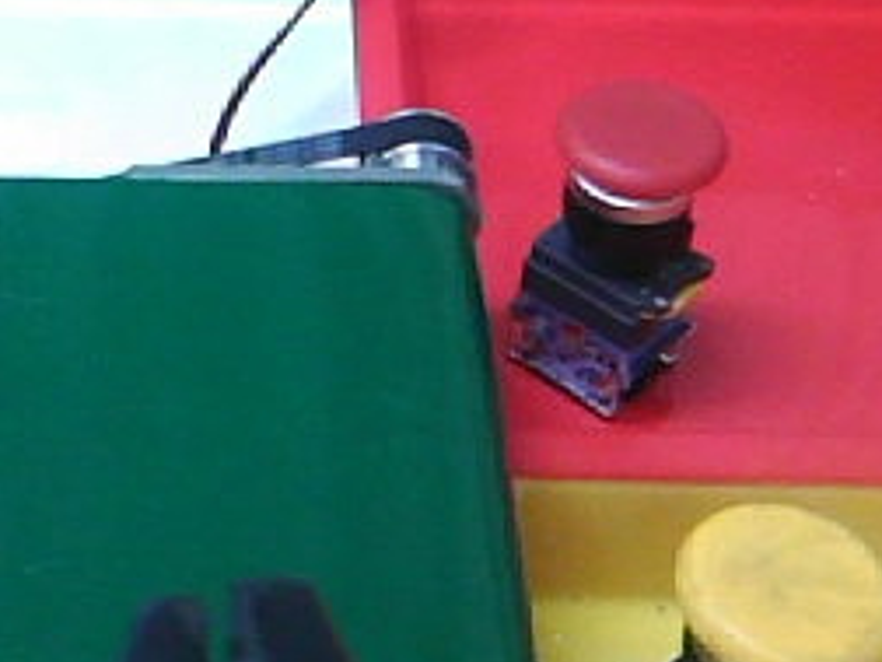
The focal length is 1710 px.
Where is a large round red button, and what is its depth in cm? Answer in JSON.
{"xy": [645, 141], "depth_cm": 38.1}
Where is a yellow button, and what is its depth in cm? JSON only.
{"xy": [785, 597], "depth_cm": 29.3}
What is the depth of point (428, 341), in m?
0.350
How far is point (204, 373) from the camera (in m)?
0.343
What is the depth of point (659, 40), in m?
0.540
